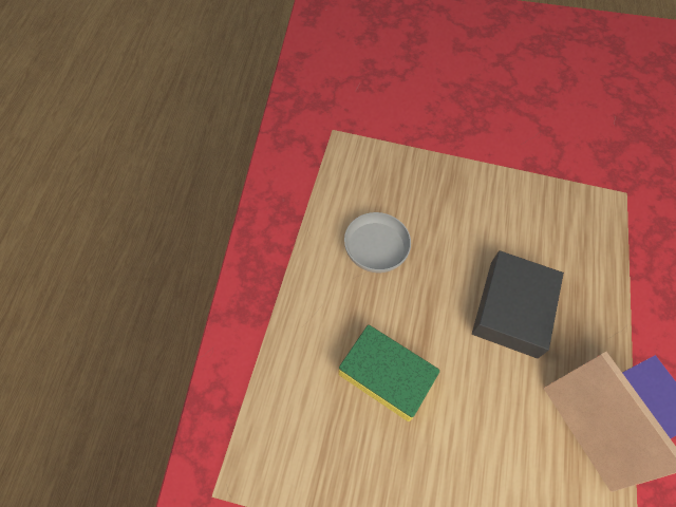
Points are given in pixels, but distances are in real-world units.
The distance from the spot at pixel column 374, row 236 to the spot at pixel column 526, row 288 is 0.187 m.
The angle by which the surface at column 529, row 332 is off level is 0°.
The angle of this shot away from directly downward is 28°.
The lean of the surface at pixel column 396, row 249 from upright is 90°.
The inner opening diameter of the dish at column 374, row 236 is 0.077 m.
